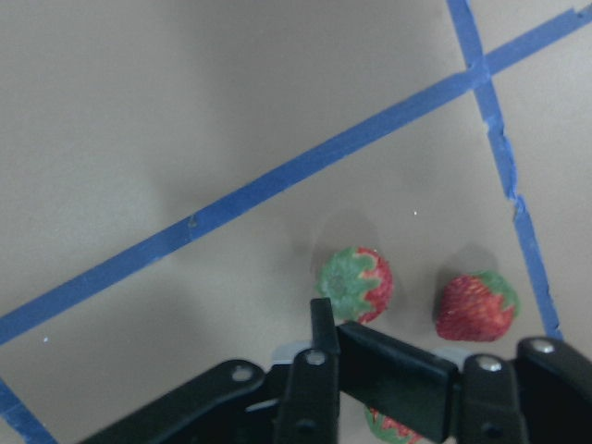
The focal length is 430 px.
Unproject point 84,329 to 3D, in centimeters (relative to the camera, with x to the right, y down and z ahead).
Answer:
(-8.7, 4.4, 17.2)

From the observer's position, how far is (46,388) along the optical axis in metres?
0.174

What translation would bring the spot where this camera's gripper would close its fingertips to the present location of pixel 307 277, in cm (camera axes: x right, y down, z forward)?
(-1.0, -1.3, 3.3)

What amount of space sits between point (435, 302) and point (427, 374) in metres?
0.104

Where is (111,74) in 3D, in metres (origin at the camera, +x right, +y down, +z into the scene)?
(-0.068, -0.052, 0.153)

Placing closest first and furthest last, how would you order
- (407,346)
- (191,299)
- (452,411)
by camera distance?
(452,411), (407,346), (191,299)

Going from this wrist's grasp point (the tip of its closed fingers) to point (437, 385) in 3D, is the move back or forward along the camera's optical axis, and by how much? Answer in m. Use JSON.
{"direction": "back", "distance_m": 0.045}

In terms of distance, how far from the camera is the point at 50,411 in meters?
0.177

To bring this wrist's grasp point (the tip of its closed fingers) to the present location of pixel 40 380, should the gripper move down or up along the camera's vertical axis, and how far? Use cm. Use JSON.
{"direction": "down", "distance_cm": 2.6}

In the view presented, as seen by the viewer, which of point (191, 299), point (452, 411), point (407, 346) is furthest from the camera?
point (191, 299)

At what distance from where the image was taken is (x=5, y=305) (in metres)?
0.163

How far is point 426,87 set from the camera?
0.604 feet

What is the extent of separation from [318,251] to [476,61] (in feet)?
0.352

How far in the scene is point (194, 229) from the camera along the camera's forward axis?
0.570 feet

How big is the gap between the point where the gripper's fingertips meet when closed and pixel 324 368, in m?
0.055

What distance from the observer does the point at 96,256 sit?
167 millimetres

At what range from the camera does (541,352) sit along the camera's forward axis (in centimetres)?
11.0

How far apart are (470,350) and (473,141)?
10.8 centimetres

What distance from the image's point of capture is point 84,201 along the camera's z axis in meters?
0.161

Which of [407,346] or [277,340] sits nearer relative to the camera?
[407,346]

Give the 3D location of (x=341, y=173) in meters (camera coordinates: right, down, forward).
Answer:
(0.016, -0.020, 0.184)

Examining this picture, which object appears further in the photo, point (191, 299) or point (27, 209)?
point (191, 299)

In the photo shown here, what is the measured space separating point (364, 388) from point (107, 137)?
0.124 meters

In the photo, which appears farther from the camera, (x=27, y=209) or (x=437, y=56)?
(x=437, y=56)

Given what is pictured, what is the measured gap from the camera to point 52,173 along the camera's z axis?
6.14 inches

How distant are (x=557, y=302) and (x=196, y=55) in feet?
0.718

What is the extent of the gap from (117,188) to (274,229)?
6.3 cm
